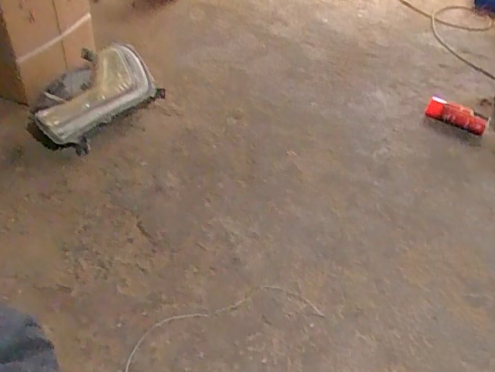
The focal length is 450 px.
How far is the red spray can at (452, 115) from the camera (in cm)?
163.3
